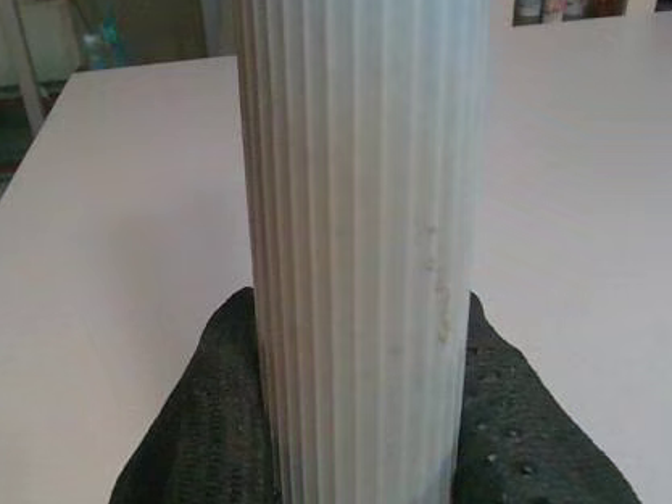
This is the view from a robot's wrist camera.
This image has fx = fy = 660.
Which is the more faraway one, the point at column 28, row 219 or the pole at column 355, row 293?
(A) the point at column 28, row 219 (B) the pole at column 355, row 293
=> A
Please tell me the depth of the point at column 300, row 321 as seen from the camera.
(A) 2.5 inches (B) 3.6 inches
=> A
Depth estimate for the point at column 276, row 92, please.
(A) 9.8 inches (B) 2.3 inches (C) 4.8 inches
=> B
